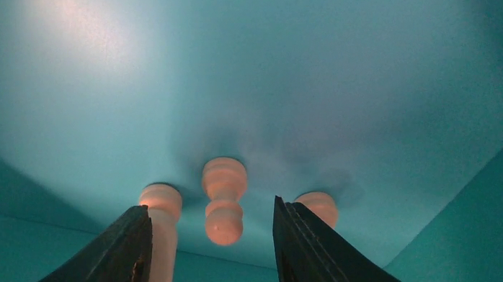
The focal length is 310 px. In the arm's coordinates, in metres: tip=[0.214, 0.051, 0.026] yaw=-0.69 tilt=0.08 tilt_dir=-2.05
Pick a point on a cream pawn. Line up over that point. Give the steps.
Cream pawn: at (223, 199)
Spot straight below the gripper: (218, 221)
Offset right in the picture ≈ 0.001 m
Offset up in the picture ≈ 0.006 m
Picture right, in the arm's axes = (cos(yaw), sin(yaw)) = (cos(-0.69), sin(-0.69)) = (0.771, -0.637)
Picture up, in the arm's axes = (-sin(yaw), cos(yaw)) = (0.637, 0.771)
Move = offset right * picture right + offset up * picture up = 0.001 * (0.771, -0.637) + 0.006 * (0.637, 0.771) = (0.005, 0.004) m
Target = tip + move = (0.214, 0.051) + (0.005, 0.004) = (0.219, 0.055) m
Distance to move = sqrt(0.005^2 + 0.004^2) = 0.006 m
Lined up already (within 0.02 m)? 0.006 < 0.02, so yes
